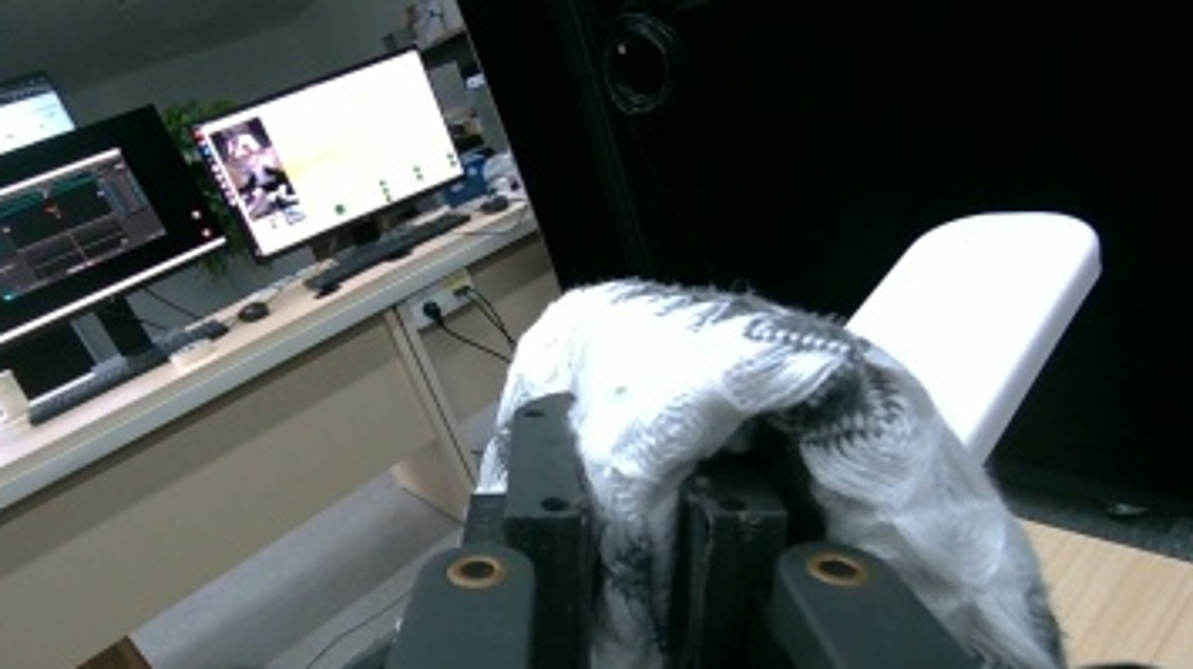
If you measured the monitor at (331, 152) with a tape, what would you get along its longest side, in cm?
Approximately 60.2 cm.
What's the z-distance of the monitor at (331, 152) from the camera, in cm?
Approximately 185.6 cm.
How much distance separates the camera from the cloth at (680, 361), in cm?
Approximately 8.7 cm.
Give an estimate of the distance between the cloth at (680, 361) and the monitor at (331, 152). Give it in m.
Approximately 1.969 m.
